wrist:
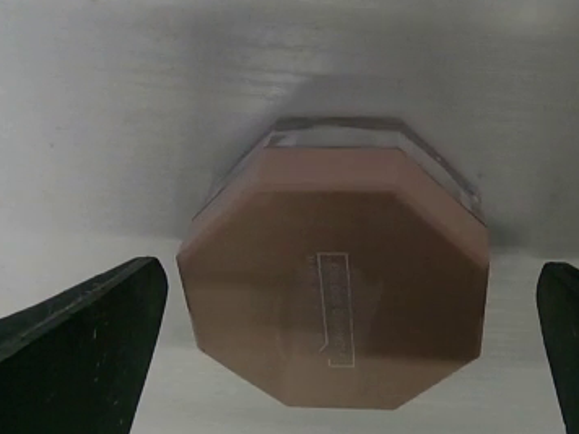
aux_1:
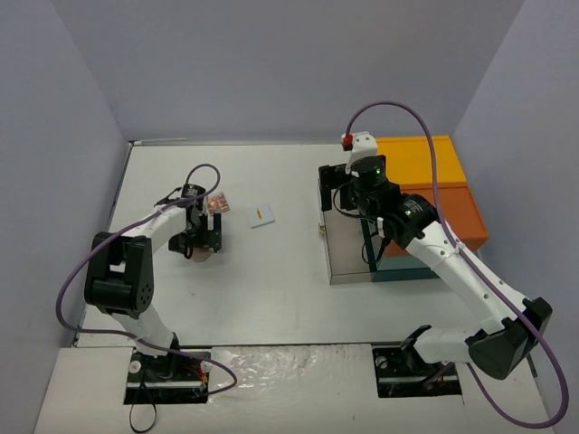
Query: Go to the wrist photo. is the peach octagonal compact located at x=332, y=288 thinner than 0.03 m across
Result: no
